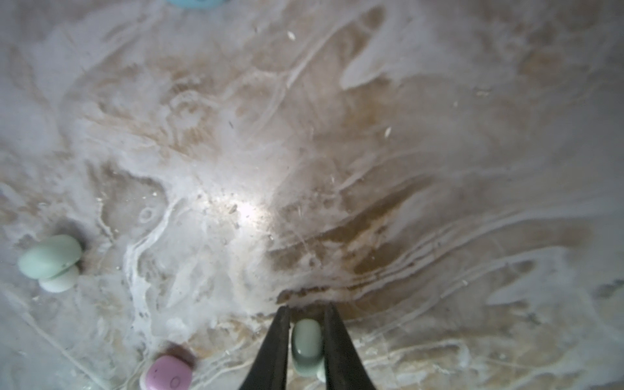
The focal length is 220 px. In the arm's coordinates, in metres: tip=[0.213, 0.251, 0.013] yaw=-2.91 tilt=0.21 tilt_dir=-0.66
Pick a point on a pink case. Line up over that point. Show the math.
Pink case: pixel (170, 374)
Where the gripper would land: (308, 318)
Gap right in the picture ≈ -0.067 m
Gap up in the picture ≈ -0.033 m
Picture right, in the arm's axes = (cos(yaw), sin(yaw)) = (cos(-2.91), sin(-2.91)) = (-0.973, -0.230)
Picture up, in the arm's axes = (-sin(yaw), cos(yaw)) = (0.230, -0.973)
Move = gap right × picture right + gap up × picture up = -0.067 × (-0.973, -0.230) + (-0.033) × (0.230, -0.973) = (0.058, 0.048) m
Target = tip + move = (0.213, 0.251) + (0.058, 0.048) = (0.271, 0.299) m
Distance to move = √(0.058² + 0.048²) = 0.075 m
Already lined up (within 0.02 m)? 0.075 ≥ 0.02, so no
